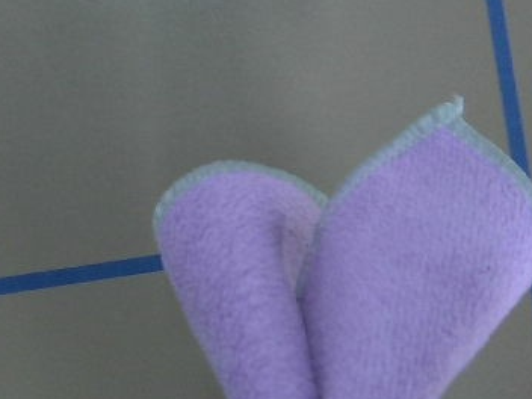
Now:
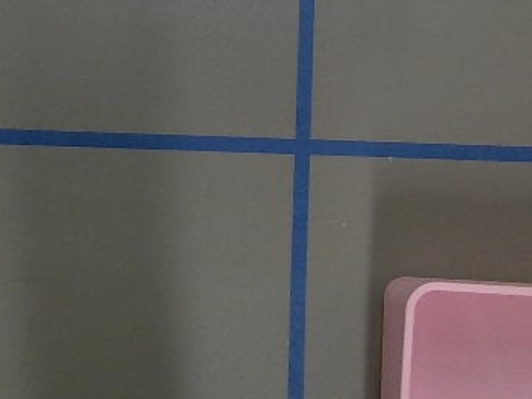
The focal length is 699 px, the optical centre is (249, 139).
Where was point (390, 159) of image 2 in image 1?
out of view
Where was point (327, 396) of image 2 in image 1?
out of view
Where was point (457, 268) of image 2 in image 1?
out of view
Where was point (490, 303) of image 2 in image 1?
out of view
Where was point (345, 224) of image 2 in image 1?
out of view
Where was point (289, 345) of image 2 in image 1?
out of view
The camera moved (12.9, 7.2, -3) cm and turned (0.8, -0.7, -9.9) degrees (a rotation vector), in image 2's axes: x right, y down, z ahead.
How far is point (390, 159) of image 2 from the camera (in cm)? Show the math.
In image 1: out of view, so can't triangulate
Estimated depth ~ 45.2 cm
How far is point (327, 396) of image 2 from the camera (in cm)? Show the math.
In image 1: out of view, so can't triangulate
Estimated depth ~ 43.9 cm
